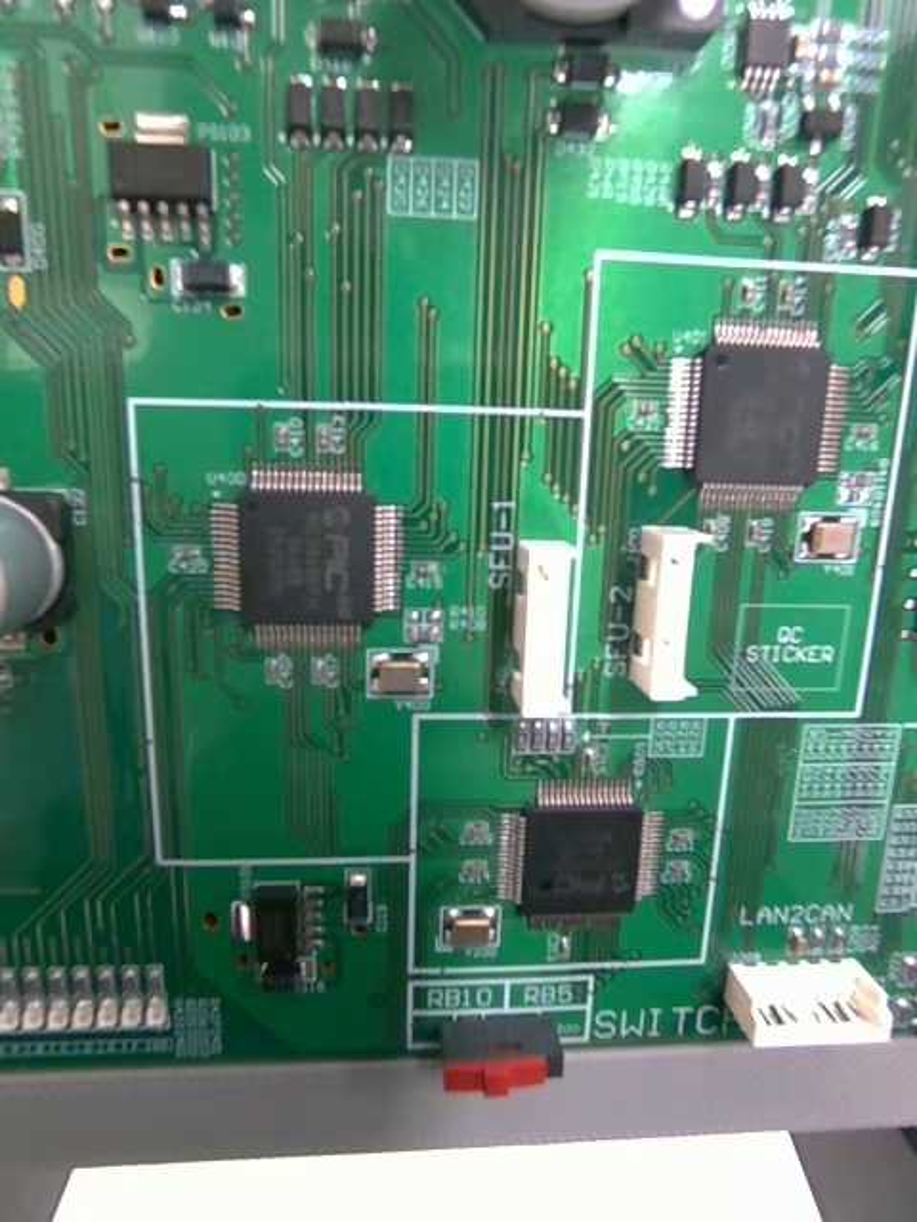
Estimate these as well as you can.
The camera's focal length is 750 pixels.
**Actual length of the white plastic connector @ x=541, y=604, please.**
0.5 in.

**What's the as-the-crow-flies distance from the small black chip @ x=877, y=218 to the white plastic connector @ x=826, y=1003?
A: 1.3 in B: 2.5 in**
B

